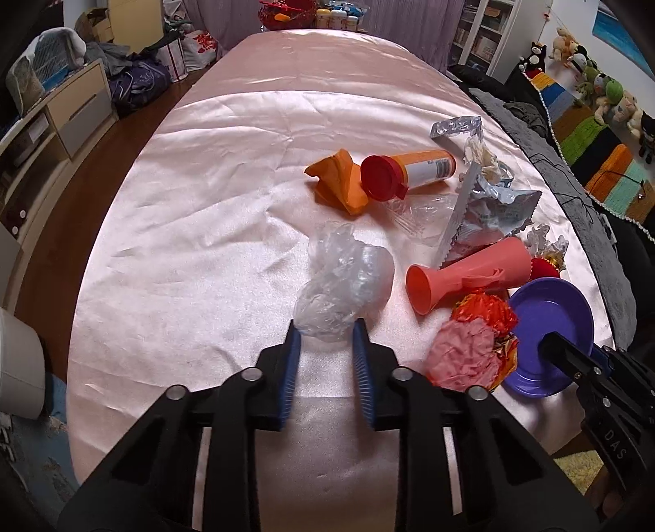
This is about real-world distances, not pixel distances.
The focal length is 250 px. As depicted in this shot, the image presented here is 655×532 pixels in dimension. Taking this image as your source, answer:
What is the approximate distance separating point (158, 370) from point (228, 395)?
0.07 metres

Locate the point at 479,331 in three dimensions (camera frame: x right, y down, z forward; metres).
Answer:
(0.069, 0.031, 0.098)

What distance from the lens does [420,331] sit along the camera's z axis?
0.14 meters

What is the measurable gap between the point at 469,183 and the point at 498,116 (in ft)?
4.29

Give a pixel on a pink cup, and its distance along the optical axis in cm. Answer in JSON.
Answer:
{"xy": [462, 274], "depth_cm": 12.9}

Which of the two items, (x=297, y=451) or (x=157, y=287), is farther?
(x=157, y=287)

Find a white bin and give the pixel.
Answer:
(16, 368)

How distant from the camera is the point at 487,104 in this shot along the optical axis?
0.95 metres

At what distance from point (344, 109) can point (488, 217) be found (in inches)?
8.10

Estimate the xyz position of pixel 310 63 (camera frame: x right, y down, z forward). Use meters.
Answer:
(-0.032, -0.357, 0.345)

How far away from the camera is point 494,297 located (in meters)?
0.11

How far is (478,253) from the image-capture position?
139mm

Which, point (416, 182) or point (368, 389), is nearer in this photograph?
point (368, 389)

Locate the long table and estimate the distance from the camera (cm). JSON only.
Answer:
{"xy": [184, 245], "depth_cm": 14.5}

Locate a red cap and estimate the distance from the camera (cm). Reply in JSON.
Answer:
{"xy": [380, 178], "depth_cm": 15.3}

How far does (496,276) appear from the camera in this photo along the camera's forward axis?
0.421ft

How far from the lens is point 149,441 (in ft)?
0.14

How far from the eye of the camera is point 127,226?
0.480ft

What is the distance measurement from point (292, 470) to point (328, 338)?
0.07 m

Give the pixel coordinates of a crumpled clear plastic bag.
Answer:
[344, 282]

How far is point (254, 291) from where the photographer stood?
136 millimetres

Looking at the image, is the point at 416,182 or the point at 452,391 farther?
the point at 416,182
